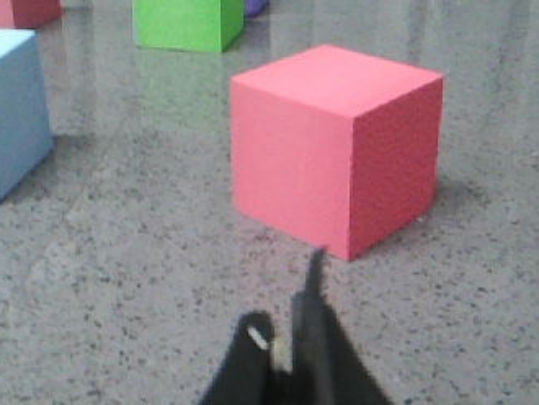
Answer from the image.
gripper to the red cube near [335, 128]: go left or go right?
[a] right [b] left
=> a
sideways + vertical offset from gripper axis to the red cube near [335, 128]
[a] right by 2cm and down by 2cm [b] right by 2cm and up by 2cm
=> a
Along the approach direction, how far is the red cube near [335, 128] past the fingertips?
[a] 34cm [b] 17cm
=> b
